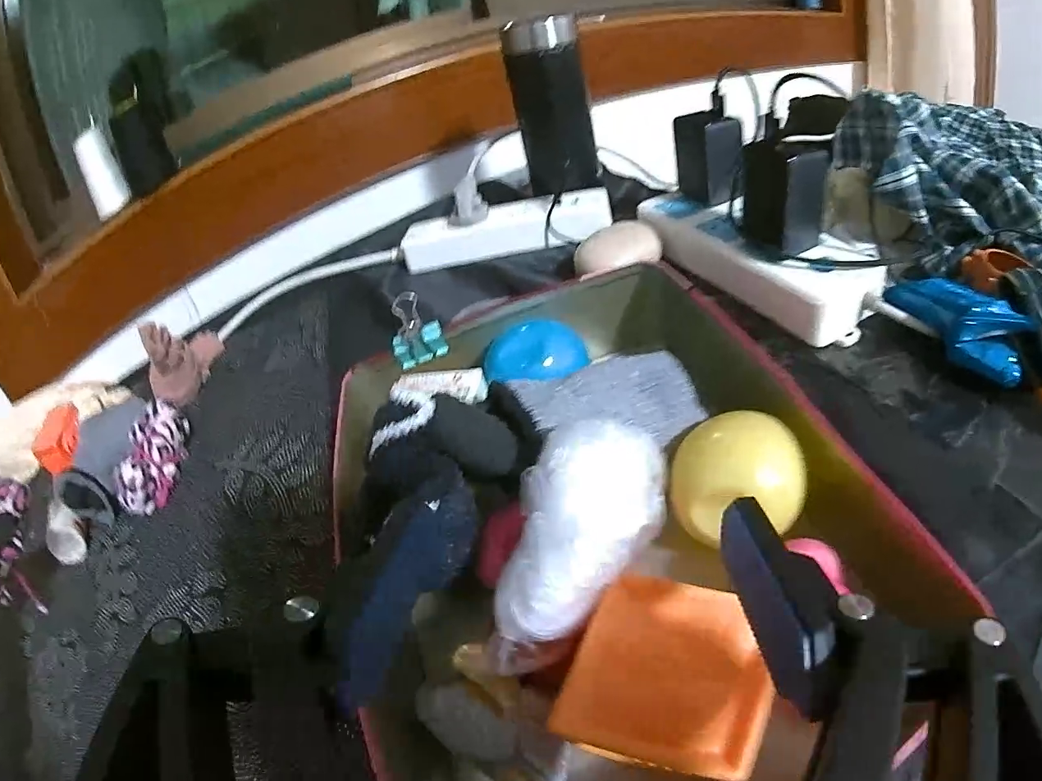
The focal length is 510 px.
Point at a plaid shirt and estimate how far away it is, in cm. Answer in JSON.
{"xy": [966, 175], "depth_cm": 30.9}
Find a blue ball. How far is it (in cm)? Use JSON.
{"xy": [543, 349], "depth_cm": 23.1}
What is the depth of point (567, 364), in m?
0.230
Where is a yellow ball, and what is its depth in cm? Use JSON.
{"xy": [739, 453], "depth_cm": 17.0}
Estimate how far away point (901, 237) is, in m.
0.364
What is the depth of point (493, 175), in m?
0.596
